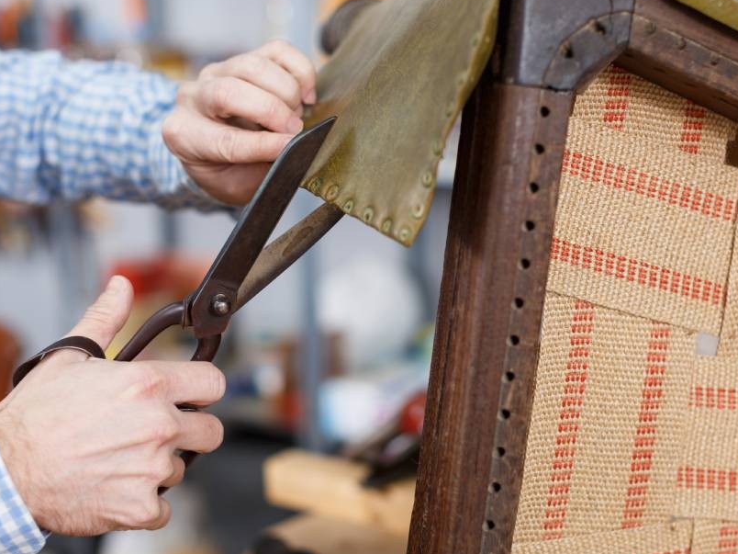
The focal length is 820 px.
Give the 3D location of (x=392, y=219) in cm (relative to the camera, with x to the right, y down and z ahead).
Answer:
(1, -4, 50)

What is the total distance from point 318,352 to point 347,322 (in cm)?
14

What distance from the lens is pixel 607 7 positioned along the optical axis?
1.62ft

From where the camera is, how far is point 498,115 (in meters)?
0.50

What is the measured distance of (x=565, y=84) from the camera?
1.62 ft

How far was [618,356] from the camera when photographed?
21.8 inches

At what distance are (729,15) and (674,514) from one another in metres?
0.34

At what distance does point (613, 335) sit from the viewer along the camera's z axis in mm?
551

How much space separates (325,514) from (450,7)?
883 mm

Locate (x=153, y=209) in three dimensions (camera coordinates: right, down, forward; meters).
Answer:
(-0.88, -0.27, 3.31)

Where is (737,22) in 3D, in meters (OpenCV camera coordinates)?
(0.23, -0.16, 0.52)

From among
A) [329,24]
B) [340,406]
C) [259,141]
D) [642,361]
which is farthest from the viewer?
[340,406]

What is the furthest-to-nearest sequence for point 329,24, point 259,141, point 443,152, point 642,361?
point 329,24 > point 259,141 > point 642,361 > point 443,152

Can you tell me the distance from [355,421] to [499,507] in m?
2.04

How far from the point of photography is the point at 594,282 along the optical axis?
0.54m

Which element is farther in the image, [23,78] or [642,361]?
[23,78]

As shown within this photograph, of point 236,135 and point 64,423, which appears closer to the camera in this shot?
point 64,423

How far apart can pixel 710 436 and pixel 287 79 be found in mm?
471

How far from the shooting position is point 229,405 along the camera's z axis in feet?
9.91

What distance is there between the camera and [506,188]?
499 millimetres

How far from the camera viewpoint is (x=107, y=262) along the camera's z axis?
3.07m

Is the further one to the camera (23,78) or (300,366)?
(300,366)

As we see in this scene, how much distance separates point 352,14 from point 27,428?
1.90 ft
